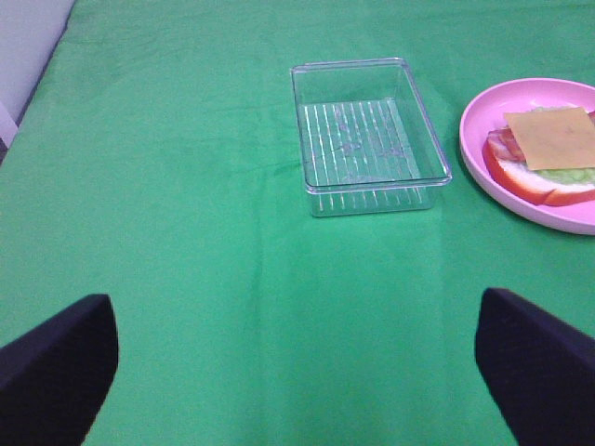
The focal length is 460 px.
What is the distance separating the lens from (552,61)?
1.970 ft

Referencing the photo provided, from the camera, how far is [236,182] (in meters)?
0.47

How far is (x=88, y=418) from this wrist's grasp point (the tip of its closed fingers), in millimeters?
53

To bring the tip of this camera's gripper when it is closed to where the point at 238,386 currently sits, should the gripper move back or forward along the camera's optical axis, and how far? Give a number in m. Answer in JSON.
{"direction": "forward", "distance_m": 0.227}

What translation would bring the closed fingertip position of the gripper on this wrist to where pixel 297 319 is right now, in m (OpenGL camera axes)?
(0.001, -0.065, -0.259)

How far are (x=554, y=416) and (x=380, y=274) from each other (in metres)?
0.32

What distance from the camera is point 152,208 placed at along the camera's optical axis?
456mm

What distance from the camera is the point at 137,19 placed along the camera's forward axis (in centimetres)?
68.2

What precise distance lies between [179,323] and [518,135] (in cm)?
37.4

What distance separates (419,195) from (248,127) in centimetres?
21.0

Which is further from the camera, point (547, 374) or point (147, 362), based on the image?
point (147, 362)

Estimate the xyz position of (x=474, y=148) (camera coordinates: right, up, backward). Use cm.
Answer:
(19.0, 5.8, -49.0)

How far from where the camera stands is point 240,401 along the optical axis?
34.0cm

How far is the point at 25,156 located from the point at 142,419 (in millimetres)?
324

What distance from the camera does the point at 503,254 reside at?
0.42 m

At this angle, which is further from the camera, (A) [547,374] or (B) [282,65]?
(B) [282,65]

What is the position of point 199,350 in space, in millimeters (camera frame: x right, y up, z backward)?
(-76, -117, -365)

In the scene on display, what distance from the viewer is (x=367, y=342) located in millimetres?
367

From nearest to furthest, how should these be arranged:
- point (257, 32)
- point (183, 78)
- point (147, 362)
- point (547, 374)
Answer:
point (547, 374), point (147, 362), point (183, 78), point (257, 32)

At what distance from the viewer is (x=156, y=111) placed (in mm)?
549

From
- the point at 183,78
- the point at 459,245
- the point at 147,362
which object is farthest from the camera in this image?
the point at 183,78

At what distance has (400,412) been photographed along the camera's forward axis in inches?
13.18

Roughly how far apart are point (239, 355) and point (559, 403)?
0.985 ft

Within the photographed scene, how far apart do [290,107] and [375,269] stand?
238 mm

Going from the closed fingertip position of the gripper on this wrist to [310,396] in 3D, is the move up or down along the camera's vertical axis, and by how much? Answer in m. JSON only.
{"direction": "down", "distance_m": 0.112}

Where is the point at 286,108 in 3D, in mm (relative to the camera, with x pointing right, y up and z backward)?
(-11, 113, -550)

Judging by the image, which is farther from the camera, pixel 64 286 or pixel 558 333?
pixel 64 286
